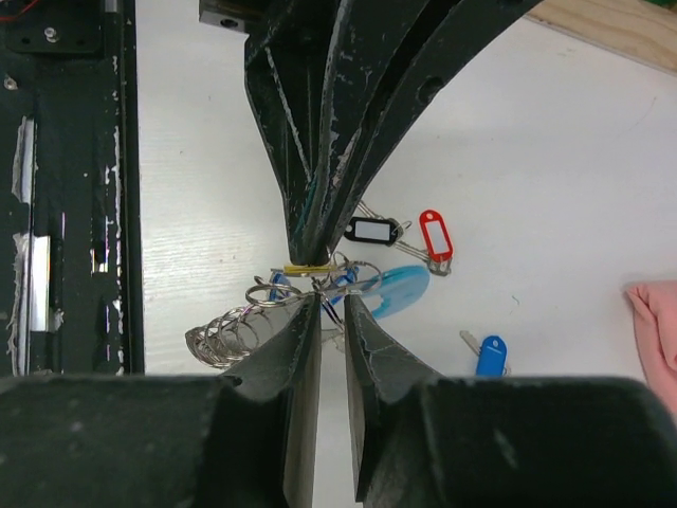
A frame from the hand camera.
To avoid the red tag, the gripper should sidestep left.
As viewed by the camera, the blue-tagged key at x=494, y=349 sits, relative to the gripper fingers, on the right.
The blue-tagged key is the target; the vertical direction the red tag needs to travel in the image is down.
